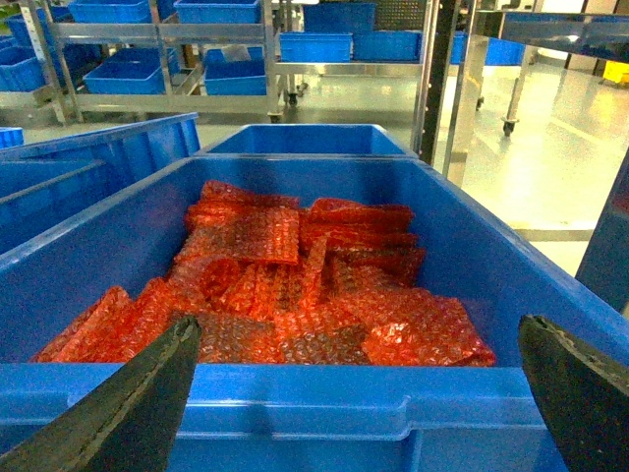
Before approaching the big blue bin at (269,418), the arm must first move 1.1 in to the left and 2.2 in down.
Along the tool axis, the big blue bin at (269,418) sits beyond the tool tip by 0.6 in.
